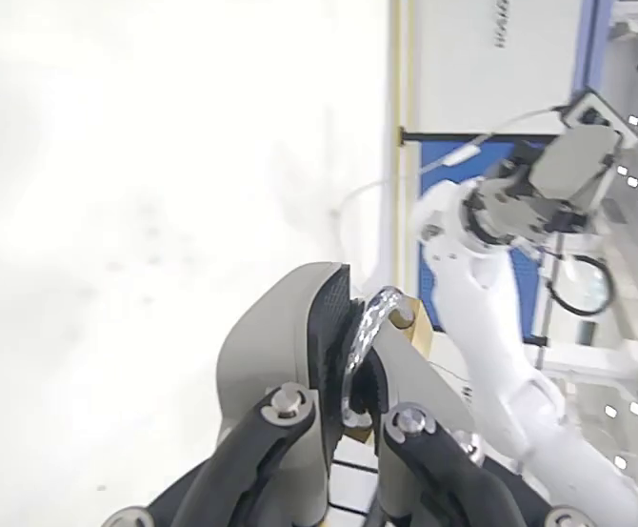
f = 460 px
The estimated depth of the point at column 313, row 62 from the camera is 455 mm.
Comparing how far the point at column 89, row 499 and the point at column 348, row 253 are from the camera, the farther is the point at column 348, row 253.
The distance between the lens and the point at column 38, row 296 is 220 mm.
